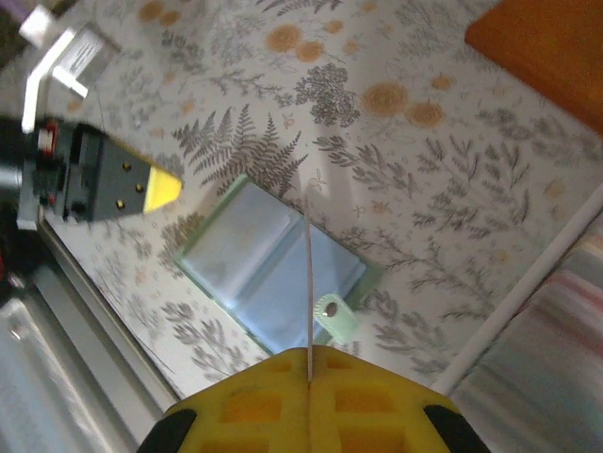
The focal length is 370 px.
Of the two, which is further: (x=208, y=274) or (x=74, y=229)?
(x=74, y=229)

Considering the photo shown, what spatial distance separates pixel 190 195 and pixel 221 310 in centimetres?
12.0

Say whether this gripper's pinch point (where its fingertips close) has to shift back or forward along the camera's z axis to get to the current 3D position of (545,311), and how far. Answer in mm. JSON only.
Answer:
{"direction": "forward", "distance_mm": 105}

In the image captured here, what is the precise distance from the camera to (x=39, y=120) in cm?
23.6

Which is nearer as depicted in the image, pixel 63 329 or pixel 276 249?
pixel 276 249

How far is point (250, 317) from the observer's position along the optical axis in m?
0.29

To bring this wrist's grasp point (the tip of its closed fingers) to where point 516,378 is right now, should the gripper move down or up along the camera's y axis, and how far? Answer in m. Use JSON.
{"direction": "down", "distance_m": 0.044}

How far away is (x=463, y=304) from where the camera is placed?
262 millimetres

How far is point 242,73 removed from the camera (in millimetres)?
402

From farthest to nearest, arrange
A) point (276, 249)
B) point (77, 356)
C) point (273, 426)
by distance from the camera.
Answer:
point (77, 356) > point (276, 249) > point (273, 426)

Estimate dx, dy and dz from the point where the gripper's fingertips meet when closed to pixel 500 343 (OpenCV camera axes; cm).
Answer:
(10.6, 2.8, 10.6)

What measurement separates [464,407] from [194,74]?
0.41 m

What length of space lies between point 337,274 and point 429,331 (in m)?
0.08

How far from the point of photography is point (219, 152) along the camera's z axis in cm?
37.0

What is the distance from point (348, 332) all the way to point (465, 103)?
0.728 feet

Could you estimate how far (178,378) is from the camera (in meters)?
0.29

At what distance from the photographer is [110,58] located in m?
0.24

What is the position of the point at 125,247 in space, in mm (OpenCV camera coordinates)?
(-173, 21, 356)

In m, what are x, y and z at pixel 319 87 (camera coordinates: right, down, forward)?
(0.016, -0.139, 0.367)

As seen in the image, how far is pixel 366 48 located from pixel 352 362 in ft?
1.19

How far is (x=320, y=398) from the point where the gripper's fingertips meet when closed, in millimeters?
27

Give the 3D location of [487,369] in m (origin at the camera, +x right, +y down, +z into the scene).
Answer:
(0.098, 0.077, 0.195)

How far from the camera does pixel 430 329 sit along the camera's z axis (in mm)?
262

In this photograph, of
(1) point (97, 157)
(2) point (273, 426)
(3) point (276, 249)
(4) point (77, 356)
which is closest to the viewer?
(2) point (273, 426)

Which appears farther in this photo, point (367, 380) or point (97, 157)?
point (97, 157)

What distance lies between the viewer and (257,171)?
1.145 ft

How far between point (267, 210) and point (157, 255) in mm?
116
